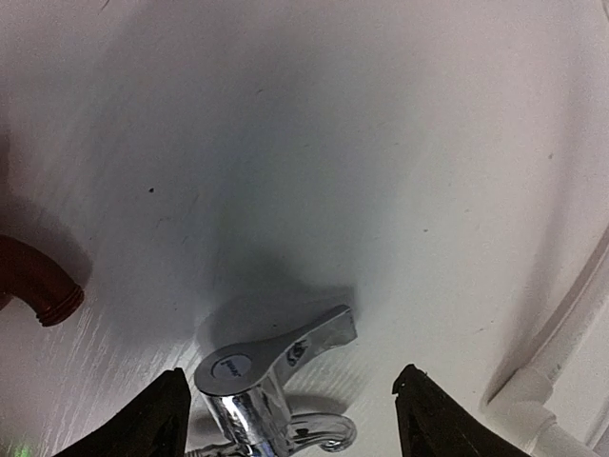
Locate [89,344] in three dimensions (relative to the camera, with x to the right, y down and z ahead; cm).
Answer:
(-8.3, 4.9, 10.6)

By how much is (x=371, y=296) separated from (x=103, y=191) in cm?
11.6

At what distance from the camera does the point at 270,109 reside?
11.4 cm

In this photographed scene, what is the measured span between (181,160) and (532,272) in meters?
0.212

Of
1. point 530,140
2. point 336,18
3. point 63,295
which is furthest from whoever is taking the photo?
point 530,140

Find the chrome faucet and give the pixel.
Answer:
[267,378]

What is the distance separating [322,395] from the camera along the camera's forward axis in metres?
0.137

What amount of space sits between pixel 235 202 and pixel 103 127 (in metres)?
0.057

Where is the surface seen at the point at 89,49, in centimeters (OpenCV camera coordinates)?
(-7.7, -6.5, 9.2)

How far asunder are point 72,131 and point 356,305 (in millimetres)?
133

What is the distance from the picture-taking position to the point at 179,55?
0.102 meters

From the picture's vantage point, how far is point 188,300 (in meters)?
0.115

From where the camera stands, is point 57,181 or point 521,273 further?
point 521,273

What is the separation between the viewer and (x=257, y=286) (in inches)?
4.79

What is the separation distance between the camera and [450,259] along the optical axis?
0.147 meters

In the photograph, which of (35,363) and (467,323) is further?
(467,323)

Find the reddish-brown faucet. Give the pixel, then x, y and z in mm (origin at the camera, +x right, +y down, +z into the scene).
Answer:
(41, 284), at (-89, 21, 87)

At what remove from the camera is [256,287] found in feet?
0.399

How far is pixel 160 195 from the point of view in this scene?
108mm
